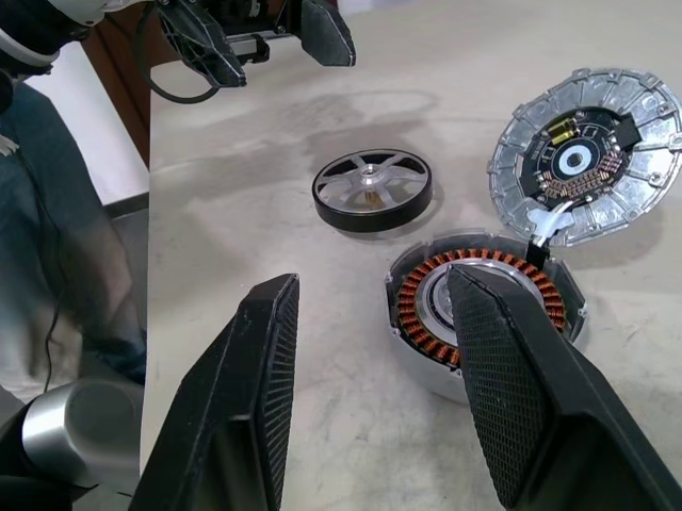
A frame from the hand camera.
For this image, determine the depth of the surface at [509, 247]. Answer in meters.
Approx. 0.220m
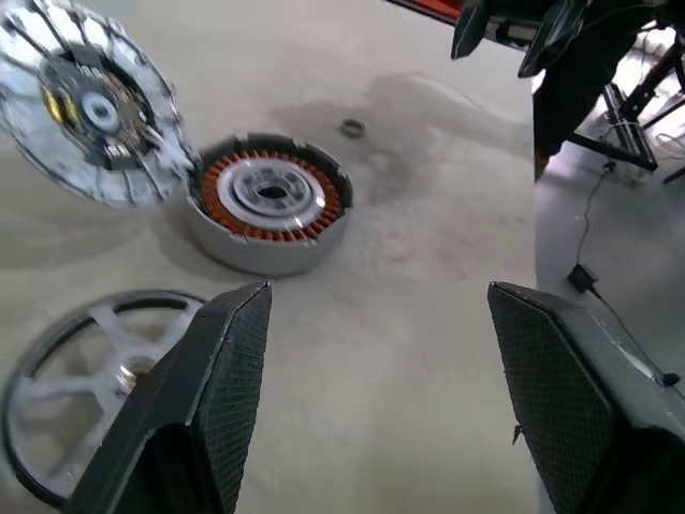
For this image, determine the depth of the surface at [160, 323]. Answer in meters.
Approx. 0.187m
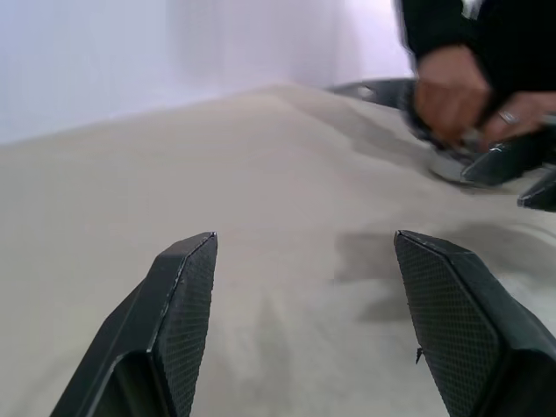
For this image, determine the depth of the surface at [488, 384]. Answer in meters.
Approx. 0.061m
